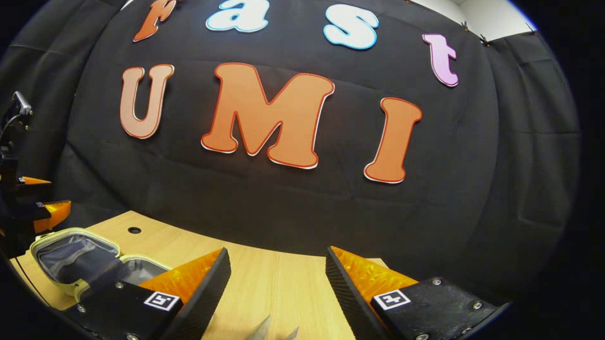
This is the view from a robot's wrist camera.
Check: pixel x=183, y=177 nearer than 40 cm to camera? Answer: nope
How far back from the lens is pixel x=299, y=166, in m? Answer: 0.604 m
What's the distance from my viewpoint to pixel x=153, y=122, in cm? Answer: 54.5 cm
